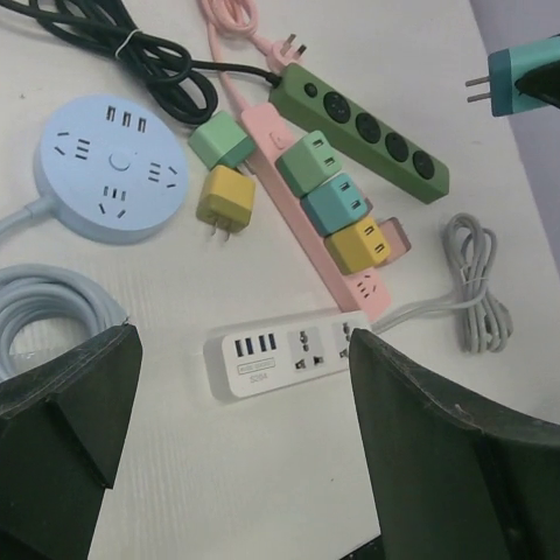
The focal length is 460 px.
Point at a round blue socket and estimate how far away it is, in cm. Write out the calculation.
Location: (111, 166)
Opposite edges: (54, 114), (163, 224)
Size in pixels = √((163 − 54)² + (224 − 114)²) = 155 px
True size ≈ 10.6 cm
Depth = focal length × true size ÷ size in pixels = 460 × 10.6 ÷ 155 = 31.5 cm
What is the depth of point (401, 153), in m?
0.516
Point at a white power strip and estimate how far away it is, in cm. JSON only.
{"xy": [280, 352], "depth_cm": 36.4}
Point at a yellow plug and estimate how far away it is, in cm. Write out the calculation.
Location: (225, 203)
Opposite edges: (219, 228), (236, 171)
Size in pixels = √((236 − 219)² + (228 − 171)²) = 59 px
True size ≈ 5.1 cm
Depth = focal length × true size ÷ size in pixels = 460 × 5.1 ÷ 59 = 39.8 cm
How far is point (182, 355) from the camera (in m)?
0.352
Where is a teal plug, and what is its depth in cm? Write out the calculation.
Location: (335, 204)
Opposite edges: (310, 221), (358, 190)
Size in pixels = √((358 − 310)² + (221 − 190)²) = 57 px
True size ≈ 5.0 cm
Depth = focal length × true size ÷ size in pixels = 460 × 5.0 ÷ 57 = 40.4 cm
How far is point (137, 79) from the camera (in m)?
0.389
